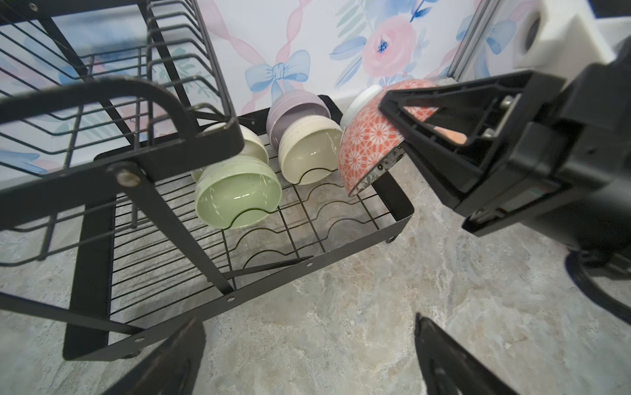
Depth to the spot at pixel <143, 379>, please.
Roughly 63 millimetres.
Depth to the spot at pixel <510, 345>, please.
Roughly 275 millimetres.
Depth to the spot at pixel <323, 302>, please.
Roughly 299 millimetres.
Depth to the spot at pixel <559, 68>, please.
Roughly 139 millimetres.
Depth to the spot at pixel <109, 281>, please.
Roughly 286 millimetres.
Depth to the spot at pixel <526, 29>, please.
Roughly 152 millimetres.
